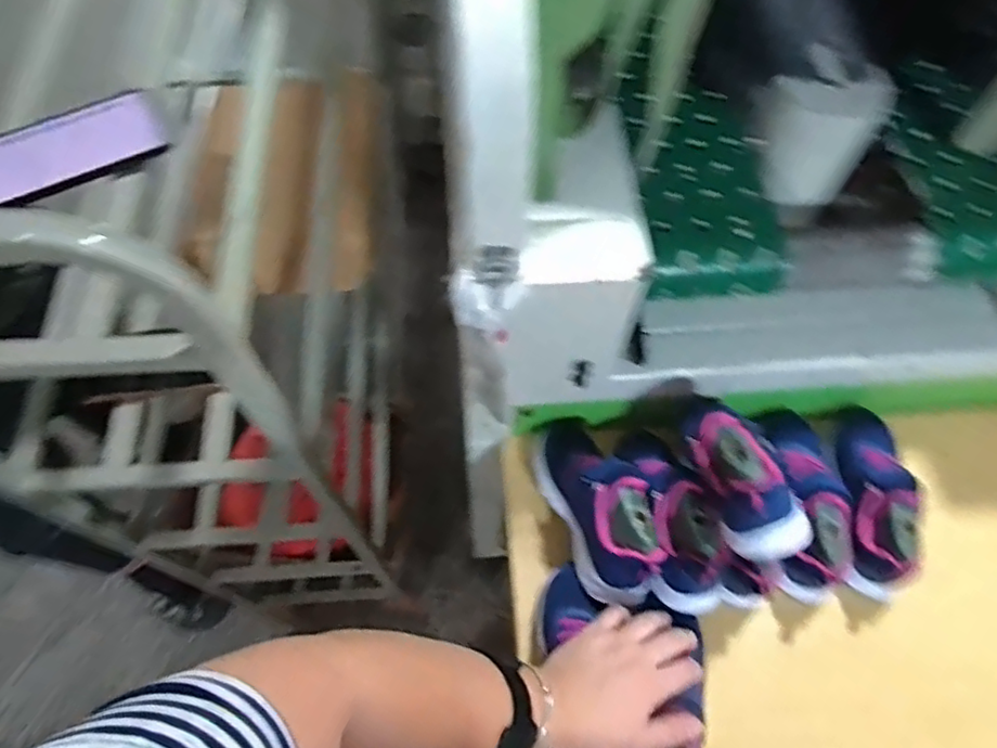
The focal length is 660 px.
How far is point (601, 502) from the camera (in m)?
0.621
